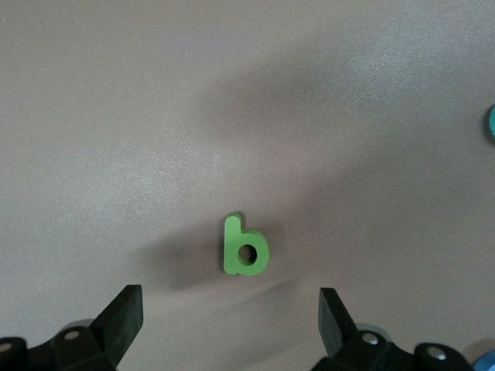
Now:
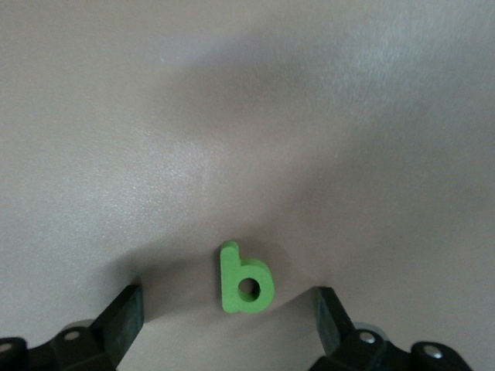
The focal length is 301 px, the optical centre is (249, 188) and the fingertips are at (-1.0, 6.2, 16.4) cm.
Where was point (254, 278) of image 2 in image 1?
[252, 245]
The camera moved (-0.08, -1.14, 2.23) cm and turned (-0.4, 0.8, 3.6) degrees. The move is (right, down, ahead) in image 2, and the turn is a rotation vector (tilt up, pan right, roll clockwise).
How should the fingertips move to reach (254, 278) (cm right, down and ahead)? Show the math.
Same point in image 1: (252, 245)
Lens distortion: small
Without the rotation = (252, 245) rotated by (0.4, -0.8, -3.6) degrees = (251, 243)
Disparity in y = 243 − 278 = -35 px
Pixels from centre = 243 − 188 = 55 px
Depth = (focal length × move down − pixels from centre × move ahead) ÷ disparity = (301 × (-1.14) − 55 × 2.23) ÷ (-35) = (-343.14 − 122.65) ÷ (-35) = -465.79 ÷ (-35) = 13.3 cm
Right of the camera = (x − centre x) × depth ÷ focal length = (254 − 249) × 13.3 ÷ 301 = 0.2 cm
Down from the camera = (y − centre y) × depth ÷ focal length = (278 − 188) × 13.3 ÷ 301 = 4.0 cm
From the fingertips = (right, down, depth) − fingertips = (0.2, 4.0, 13.3) − (-1.0, 6.2, 16.4) = (1.2, -2.2, -3.1) cm
If I closed now, would that point be between the fingertips? no
